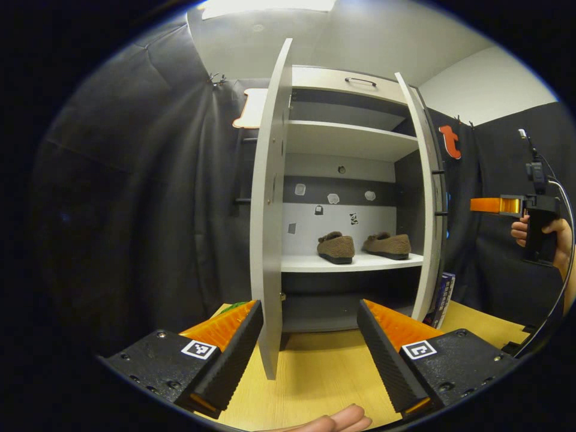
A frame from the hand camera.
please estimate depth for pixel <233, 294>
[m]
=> Around 0.818 m.
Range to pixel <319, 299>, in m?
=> 0.652 m or so.
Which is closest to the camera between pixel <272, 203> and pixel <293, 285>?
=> Pixel <272, 203> is closer.
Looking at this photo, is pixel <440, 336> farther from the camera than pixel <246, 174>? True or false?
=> false
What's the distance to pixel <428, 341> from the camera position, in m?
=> Its depth is about 0.054 m.
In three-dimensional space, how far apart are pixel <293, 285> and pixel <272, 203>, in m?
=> 0.566 m
